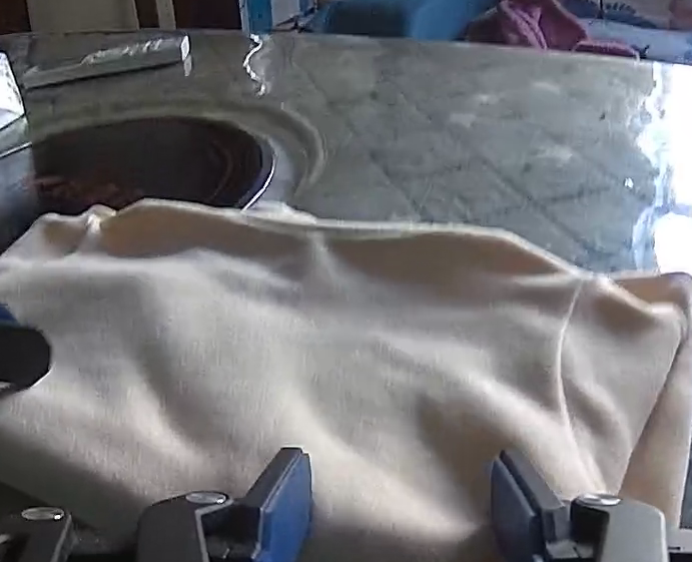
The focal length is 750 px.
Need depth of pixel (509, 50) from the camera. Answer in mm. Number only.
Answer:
581
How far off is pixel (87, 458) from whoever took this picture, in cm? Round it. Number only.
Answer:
18
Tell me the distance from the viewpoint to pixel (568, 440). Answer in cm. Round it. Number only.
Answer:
18
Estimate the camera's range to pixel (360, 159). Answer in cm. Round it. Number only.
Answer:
41
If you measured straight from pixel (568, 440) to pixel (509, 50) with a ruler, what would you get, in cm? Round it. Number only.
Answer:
47
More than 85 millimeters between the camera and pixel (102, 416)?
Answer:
Yep
